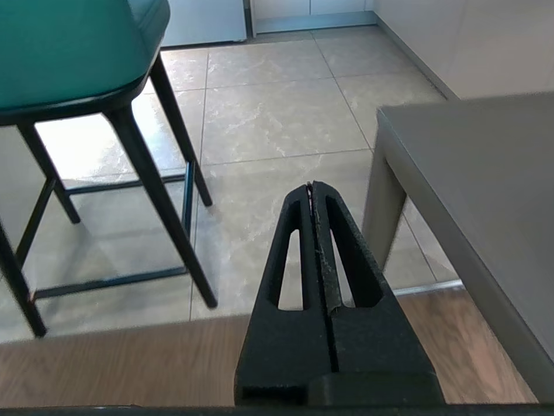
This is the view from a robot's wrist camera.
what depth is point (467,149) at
Its depth is about 0.359 metres.

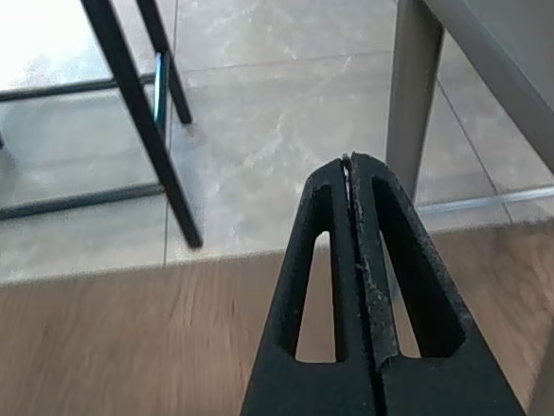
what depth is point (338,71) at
Its depth is about 1.424 metres.

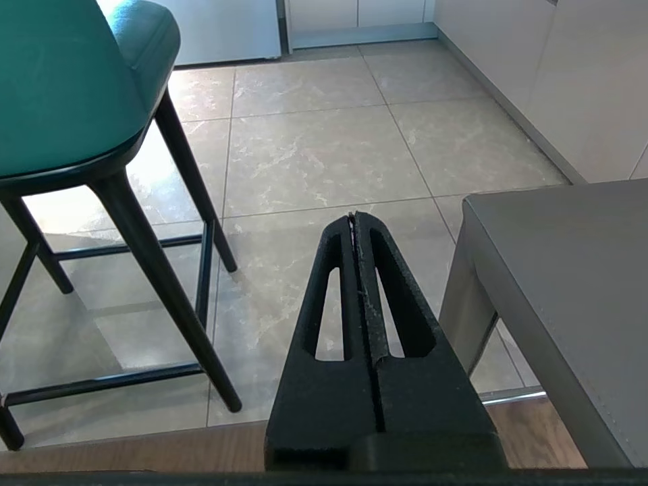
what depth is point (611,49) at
Its depth is about 0.978 metres.

